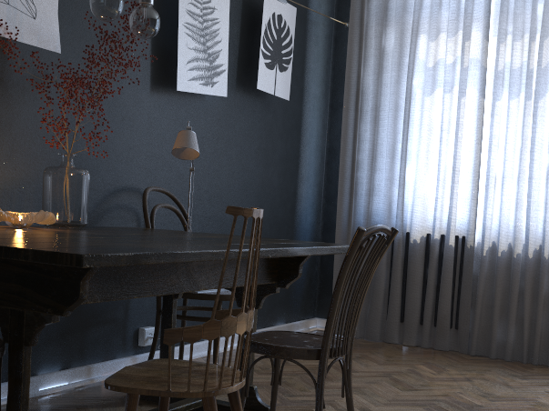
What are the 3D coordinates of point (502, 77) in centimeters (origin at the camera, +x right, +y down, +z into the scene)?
(138, -77, 500)

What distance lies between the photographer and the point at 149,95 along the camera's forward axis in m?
3.98

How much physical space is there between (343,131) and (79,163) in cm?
238

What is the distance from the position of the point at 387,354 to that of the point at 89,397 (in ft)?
7.00

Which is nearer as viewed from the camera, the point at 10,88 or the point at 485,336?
the point at 10,88

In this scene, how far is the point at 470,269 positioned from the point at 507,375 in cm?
80

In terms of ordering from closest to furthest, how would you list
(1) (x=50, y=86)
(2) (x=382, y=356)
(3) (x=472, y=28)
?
(1) (x=50, y=86), (2) (x=382, y=356), (3) (x=472, y=28)

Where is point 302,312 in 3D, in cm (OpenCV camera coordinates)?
(20, 75, 560)

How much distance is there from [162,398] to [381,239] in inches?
35.1

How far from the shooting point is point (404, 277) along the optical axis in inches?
209

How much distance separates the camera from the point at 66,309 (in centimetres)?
202

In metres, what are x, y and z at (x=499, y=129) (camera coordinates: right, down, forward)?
(1.37, -0.46, 5.01)

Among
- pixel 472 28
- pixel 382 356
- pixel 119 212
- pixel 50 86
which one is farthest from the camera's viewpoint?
pixel 472 28

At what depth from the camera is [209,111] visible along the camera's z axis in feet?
14.6

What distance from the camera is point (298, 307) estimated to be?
18.2 ft

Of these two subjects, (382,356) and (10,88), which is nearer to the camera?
(10,88)

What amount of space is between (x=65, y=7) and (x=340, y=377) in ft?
7.27

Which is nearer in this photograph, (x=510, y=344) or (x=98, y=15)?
(x=98, y=15)

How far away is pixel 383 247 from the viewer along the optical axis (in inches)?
108

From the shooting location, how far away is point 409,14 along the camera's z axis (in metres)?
5.37

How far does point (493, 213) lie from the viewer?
502cm

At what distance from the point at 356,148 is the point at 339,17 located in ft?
3.22

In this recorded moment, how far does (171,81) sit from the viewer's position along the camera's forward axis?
13.5ft
